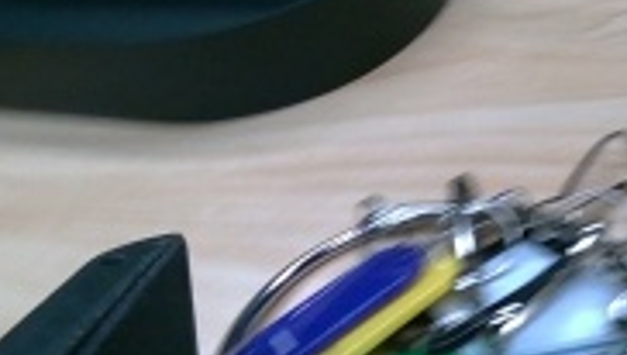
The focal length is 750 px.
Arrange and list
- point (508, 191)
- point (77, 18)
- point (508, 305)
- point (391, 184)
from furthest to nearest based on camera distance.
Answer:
point (77, 18)
point (391, 184)
point (508, 191)
point (508, 305)

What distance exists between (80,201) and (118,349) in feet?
0.480

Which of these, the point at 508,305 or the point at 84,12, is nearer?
the point at 508,305

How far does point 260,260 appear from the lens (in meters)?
0.184

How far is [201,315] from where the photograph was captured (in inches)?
6.92

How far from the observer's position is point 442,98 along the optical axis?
0.211 meters

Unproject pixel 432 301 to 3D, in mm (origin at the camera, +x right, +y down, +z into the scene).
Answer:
(24, 25, 147)

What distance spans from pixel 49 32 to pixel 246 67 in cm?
11.2

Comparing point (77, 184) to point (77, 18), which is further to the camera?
point (77, 18)

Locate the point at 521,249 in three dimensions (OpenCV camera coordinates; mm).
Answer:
(44, 15, 153)

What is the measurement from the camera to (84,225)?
209mm

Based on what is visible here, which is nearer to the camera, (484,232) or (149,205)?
(484,232)

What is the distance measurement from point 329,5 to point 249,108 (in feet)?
0.125

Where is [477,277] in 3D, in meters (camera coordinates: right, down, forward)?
(0.033, 0.020, 0.148)

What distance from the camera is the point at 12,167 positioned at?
9.37 inches

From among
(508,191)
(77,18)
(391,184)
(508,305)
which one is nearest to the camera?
(508,305)

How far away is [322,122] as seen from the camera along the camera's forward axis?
21.7 cm

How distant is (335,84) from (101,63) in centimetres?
6.6

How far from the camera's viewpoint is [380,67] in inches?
9.03

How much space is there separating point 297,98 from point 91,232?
6.8 cm

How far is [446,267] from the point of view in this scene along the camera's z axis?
0.497ft

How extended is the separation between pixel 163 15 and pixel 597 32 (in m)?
0.151

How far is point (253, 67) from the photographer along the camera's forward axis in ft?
0.705
